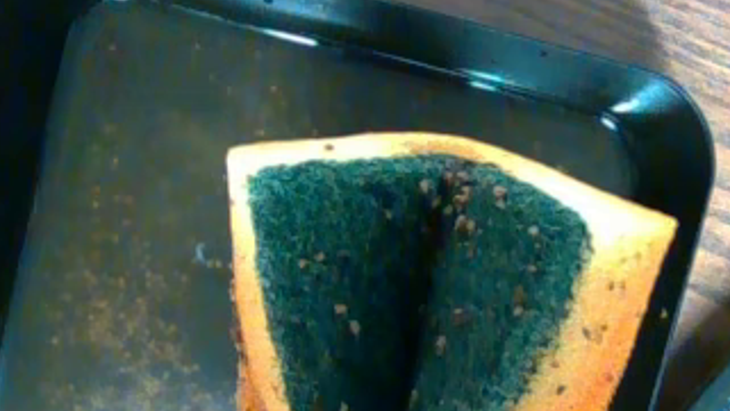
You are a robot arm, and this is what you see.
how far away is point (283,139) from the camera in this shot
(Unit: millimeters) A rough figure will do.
It's about 221 millimetres away.

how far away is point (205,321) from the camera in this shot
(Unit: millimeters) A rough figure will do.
It's about 218 millimetres away.

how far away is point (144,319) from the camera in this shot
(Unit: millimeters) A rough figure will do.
It's about 217 millimetres away.

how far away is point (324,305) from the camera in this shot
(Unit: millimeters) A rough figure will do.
It's about 86 millimetres away.

